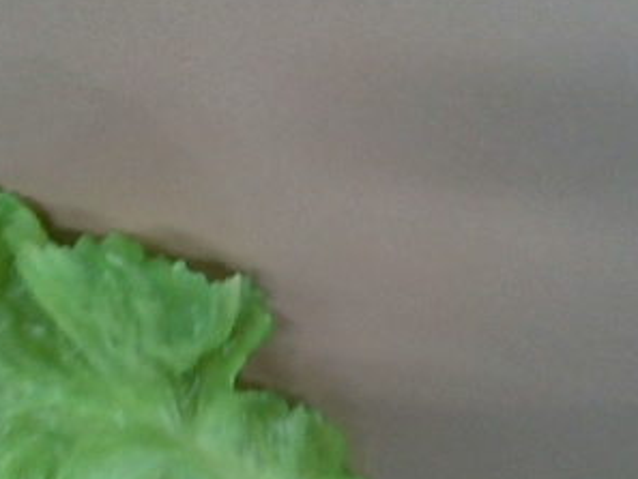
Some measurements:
### What's the distance to point <456, 434> from the camera position?
It's 9.7 in away.

### Quick one: depth of point <441, 297>?
Roughly 9.1 in.

### Please report the distance between the lens and point <76, 46>.
Maybe 8.2 in.

### For the log: distance between point <493, 181> and point <441, 297>?
My estimate is 1.4 in.

### Point <76, 46> and point <518, 334>: distance?
Best guess: 5.6 in.

### What distance separates point <493, 181> from the camera?
Approximately 8.6 in.

### Tell me the distance from the viewpoint to point <518, 334>.
9.2 in, roughly.

